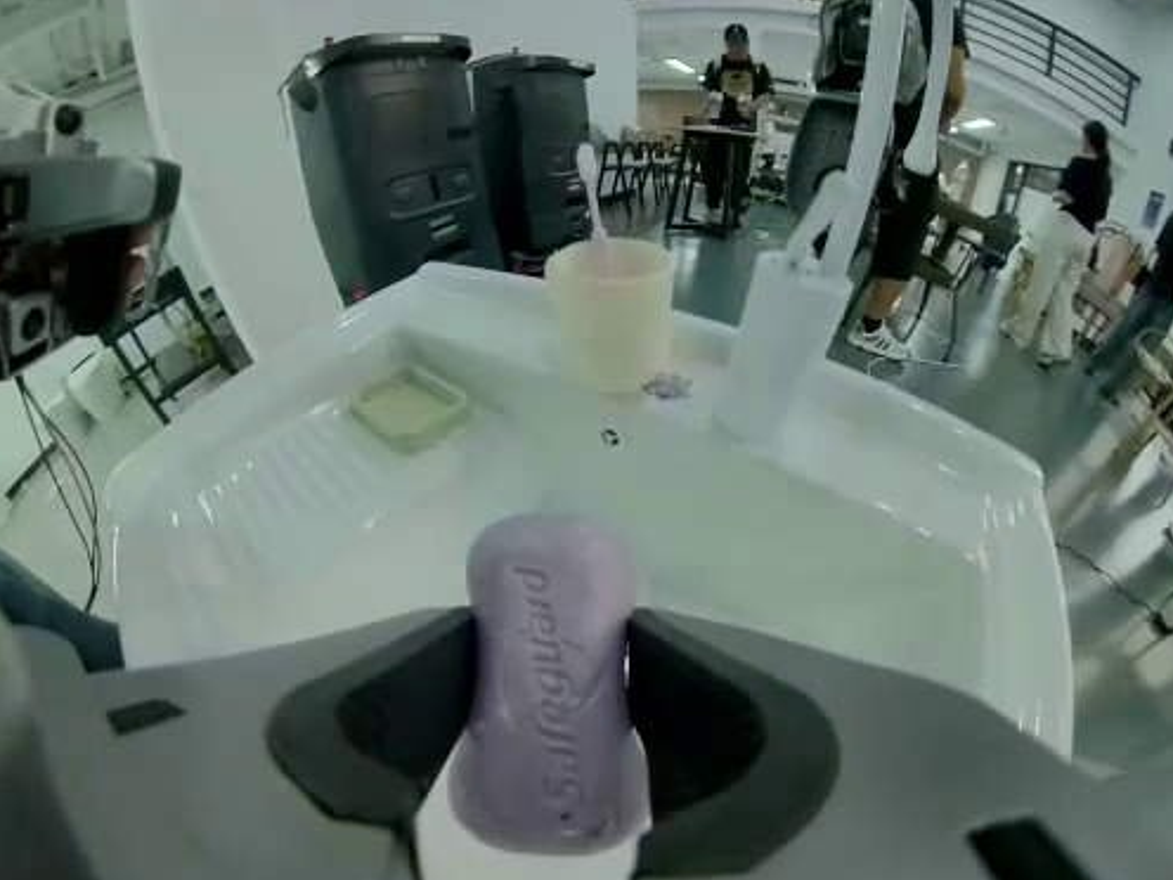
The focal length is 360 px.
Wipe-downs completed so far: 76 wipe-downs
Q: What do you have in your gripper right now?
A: A purple bar of soap
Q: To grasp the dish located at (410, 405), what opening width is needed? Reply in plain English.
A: Best guess: 8.7 cm.
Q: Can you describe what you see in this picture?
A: A gripper is in front of a white sink with a cup and a faucet on it, in a large indoor room with dark bins and several people in the background.
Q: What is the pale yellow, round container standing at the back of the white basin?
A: A cup
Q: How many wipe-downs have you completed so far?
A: I have completed 76 wipe-downs so far.
